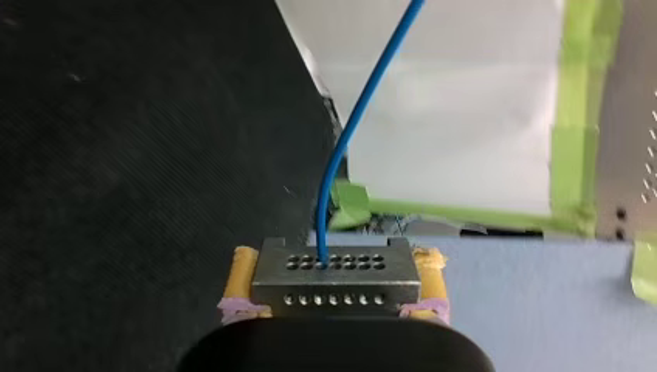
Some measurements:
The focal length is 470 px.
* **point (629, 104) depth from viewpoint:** 0.43 metres
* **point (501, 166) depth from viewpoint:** 0.54 metres
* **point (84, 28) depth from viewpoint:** 0.35 metres
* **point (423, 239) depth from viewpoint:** 0.63 metres
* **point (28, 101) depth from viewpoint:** 0.31 metres
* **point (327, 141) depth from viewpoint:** 0.61 metres
